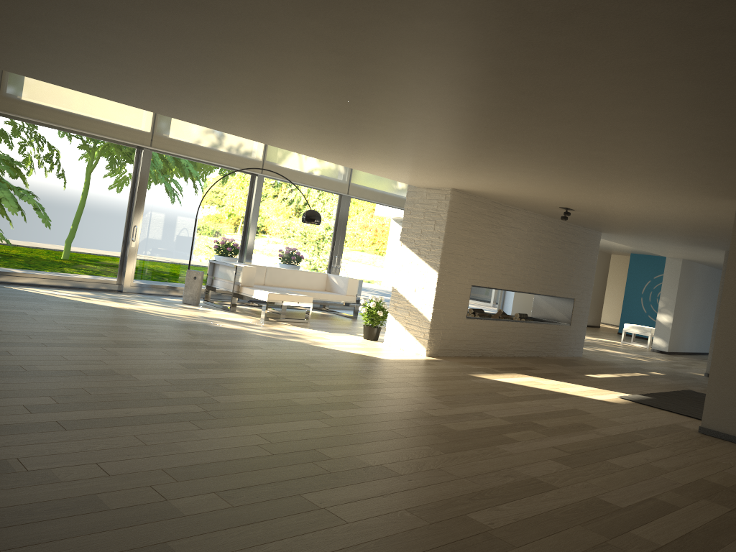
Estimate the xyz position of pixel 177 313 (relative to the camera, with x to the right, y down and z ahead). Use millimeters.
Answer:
(-2310, 558, 7746)

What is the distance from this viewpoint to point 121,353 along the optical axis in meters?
4.92

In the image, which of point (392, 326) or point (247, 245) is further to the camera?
point (247, 245)

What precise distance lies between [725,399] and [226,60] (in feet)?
15.1

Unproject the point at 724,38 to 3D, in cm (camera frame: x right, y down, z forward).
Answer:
(122, -79, 219)

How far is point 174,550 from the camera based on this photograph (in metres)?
2.04

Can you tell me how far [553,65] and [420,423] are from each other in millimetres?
2430

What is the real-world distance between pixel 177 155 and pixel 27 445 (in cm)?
718

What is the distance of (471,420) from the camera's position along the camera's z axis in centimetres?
450

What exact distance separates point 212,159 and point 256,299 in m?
2.49

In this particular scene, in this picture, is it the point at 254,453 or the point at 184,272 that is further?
the point at 184,272

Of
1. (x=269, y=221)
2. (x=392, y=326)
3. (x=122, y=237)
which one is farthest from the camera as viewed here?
(x=269, y=221)

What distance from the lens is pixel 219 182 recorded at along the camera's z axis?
991 centimetres

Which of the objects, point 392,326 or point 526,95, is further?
point 392,326

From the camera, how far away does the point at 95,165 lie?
8.69 m

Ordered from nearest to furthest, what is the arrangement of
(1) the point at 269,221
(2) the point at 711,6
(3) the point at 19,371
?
1. (2) the point at 711,6
2. (3) the point at 19,371
3. (1) the point at 269,221

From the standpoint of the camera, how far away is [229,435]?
3.31m

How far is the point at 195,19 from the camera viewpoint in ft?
9.26

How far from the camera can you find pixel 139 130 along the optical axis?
28.9ft

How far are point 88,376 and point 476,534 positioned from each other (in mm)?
2740

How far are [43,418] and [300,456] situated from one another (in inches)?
50.2

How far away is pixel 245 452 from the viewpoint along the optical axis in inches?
122

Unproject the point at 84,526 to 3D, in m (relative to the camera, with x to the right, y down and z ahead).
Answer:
(-0.94, 0.86, 2.12)
